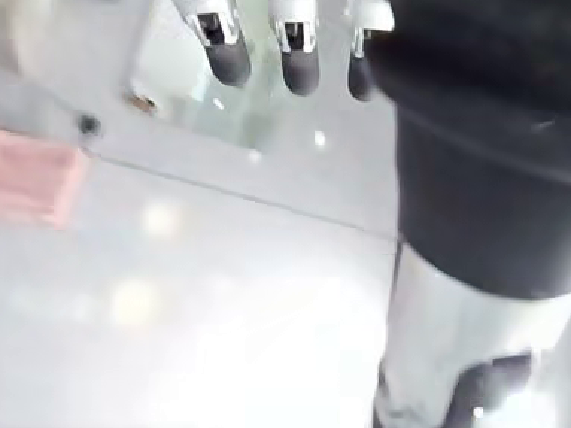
### Point 106,48 is how far from the camera?
about 1.54 meters

### Give me the range from the camera to point 301,26.
about 0.14 meters

### What is the distance between point 124,75 and point 193,397, measured point to point?
about 1.14 meters

### nearer the camera? point 124,75 or point 522,160
point 522,160

### How much is the distance from point 55,384 to point 301,26?
about 1.64 meters

### quick q: point 193,397 farther from cam than point 421,57? Return a boolean.
true

### In this picture, how far from the camera is point 55,384?
about 1.52 meters

